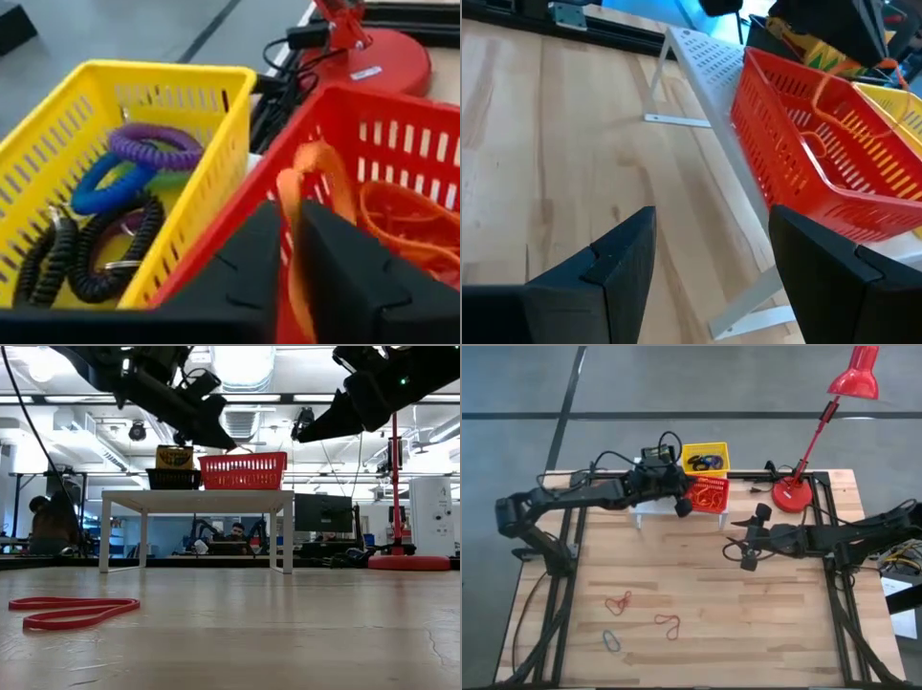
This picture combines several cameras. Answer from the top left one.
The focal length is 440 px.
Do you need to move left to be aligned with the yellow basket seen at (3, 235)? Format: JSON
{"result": true}
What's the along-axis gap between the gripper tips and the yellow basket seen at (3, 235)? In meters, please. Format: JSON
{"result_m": 0.084}
